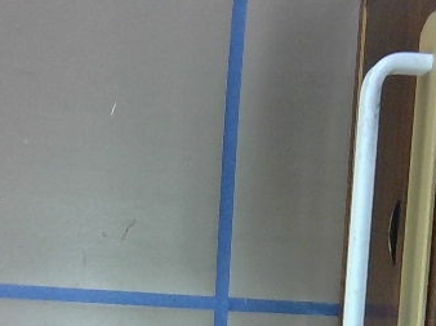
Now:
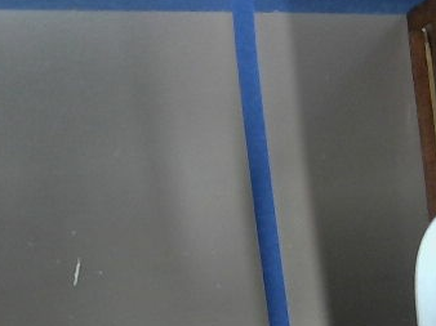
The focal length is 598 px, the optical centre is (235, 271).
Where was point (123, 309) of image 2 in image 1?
[134, 136]
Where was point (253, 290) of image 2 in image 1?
[215, 144]
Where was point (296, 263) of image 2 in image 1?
[246, 134]
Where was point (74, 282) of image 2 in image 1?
[110, 113]
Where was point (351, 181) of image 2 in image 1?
[296, 90]
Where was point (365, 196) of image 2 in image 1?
[304, 102]
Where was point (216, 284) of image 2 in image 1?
[192, 134]
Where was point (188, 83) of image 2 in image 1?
[199, 12]
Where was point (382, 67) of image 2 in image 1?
[334, 20]
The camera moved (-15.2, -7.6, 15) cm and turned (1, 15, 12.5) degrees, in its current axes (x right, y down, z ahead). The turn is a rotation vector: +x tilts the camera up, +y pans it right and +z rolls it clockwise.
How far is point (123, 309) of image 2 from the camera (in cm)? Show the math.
Same point in image 1: (134, 136)
Lens distortion: small
Without the rotation = (134, 136) rotated by (-1, -15, -12.5) degrees = (-66, 180)
Disparity in x = -66 − 123 = -189 px
Pixels from centre = -66 − 235 = -301 px
Depth = (focal length × move right − pixels from centre × move ahead) ÷ disparity = (598 × (-15.2) − (-301) × 15) ÷ (-189) = (-9089.6 − (-4515)) ÷ (-189) = -4574.6 ÷ (-189) = 24.2 cm
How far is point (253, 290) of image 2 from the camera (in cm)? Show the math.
Same point in image 1: (215, 144)
Lens distortion: small
Without the rotation = (215, 144) rotated by (-1, -15, -12.5) degrees = (27, 174)
Disparity in x = 27 − 253 = -226 px
Pixels from centre = 27 − 235 = -208 px
Depth = (focal length × move right − pixels from centre × move ahead) ÷ disparity = (598 × (-15.2) − (-208) × 15) ÷ (-226) = (-9089.6 − (-3120)) ÷ (-226) = -5969.6 ÷ (-226) = 26.4 cm
